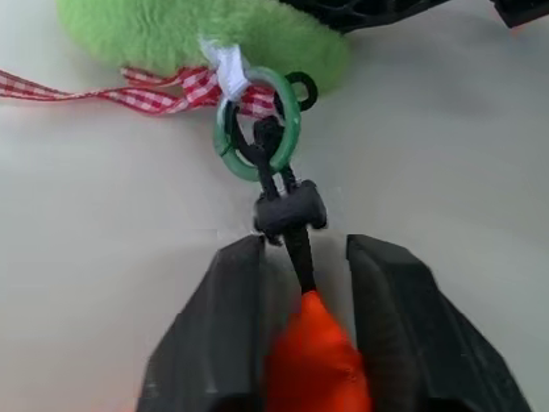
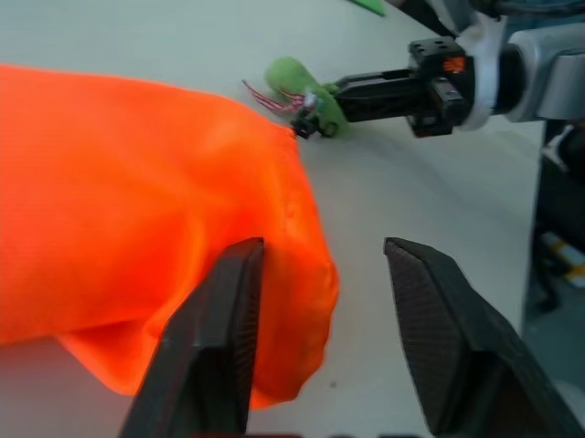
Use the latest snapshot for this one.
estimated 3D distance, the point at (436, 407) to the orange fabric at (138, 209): 8.6 centimetres
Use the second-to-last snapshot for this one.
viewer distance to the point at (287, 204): 9.8 centimetres
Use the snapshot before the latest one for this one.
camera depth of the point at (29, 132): 10.7 centimetres
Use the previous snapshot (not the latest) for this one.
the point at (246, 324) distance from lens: 6.8 centimetres
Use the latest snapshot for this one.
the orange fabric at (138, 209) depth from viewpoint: 9.8 centimetres
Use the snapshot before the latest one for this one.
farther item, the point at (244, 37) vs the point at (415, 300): the point at (244, 37)
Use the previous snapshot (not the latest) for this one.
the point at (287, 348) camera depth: 9.0 centimetres
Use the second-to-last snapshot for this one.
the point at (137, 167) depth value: 10.7 centimetres
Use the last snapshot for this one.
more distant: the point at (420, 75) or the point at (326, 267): the point at (420, 75)
